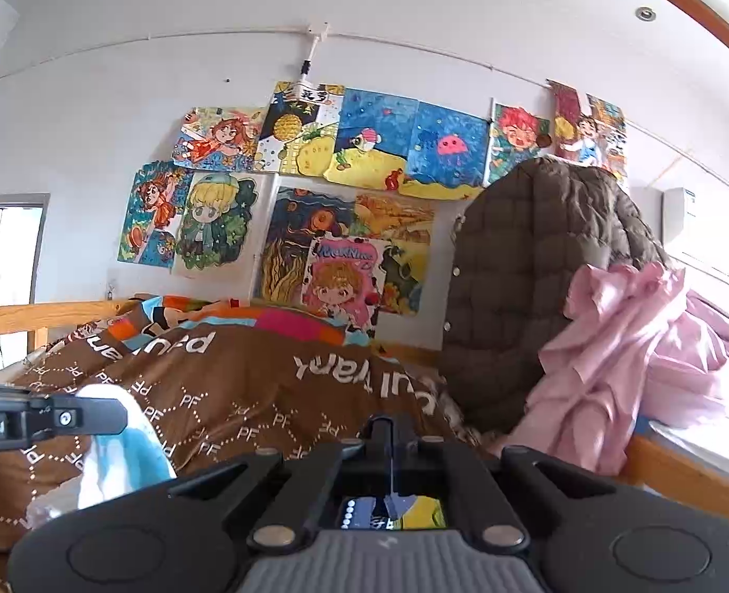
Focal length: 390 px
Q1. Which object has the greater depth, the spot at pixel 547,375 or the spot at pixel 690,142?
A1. Looks like the spot at pixel 690,142.

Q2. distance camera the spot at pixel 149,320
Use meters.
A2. Its depth is about 0.98m.

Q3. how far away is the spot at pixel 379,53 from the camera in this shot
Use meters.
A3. Looks like 1.24m.

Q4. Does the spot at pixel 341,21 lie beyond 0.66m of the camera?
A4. yes

